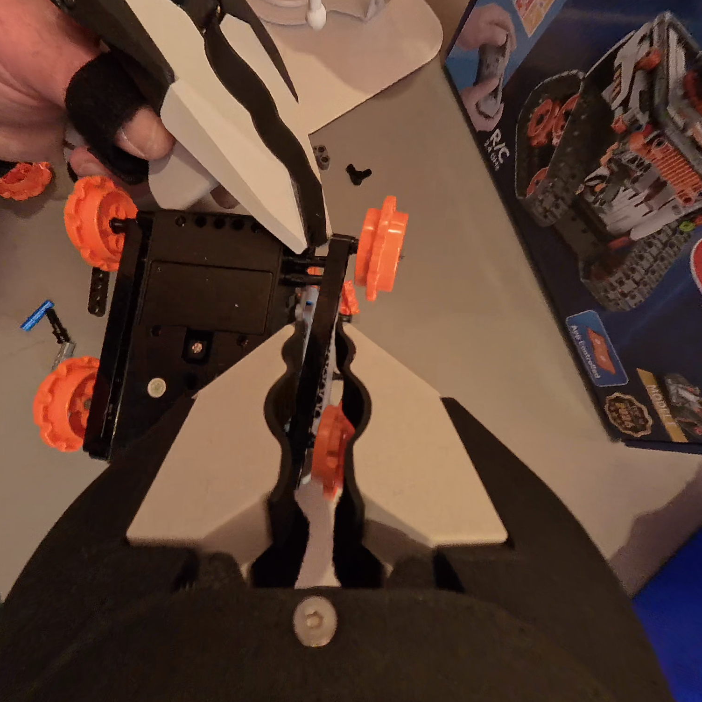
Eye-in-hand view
Does the surface at (x=290, y=337) sit beyond the 23 cm mark from the camera?
=> no
Which of the surface at (x=5, y=482) and the surface at (x=471, y=152) is the camera farther from? Answer in a sentence.
=> Between the surface at (x=471, y=152) and the surface at (x=5, y=482), the one that lies farther from the camera is the surface at (x=471, y=152).
am i right that the surface at (x=554, y=517) is further from camera than the surface at (x=301, y=210)
=> no
I'd like the distance from the camera to the surface at (x=94, y=313). Answer in a sentence.
=> The distance between the lens and the surface at (x=94, y=313) is 23.3 cm.
Say the depth of the surface at (x=575, y=21). Answer in a sentence.
=> The distance from the camera to the surface at (x=575, y=21) is 21.5 cm.
